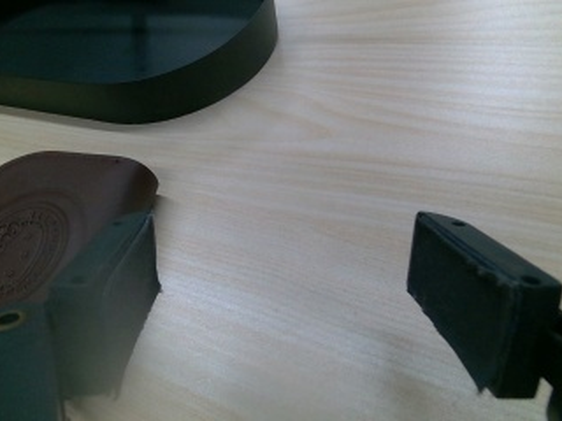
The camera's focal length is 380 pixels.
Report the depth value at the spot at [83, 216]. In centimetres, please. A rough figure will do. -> around 15 centimetres
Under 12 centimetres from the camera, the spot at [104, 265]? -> yes
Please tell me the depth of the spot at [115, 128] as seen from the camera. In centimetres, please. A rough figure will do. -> around 22 centimetres
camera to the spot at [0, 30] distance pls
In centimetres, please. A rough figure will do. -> around 32 centimetres
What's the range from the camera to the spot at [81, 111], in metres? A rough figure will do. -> around 0.22 metres
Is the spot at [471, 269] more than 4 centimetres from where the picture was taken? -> yes
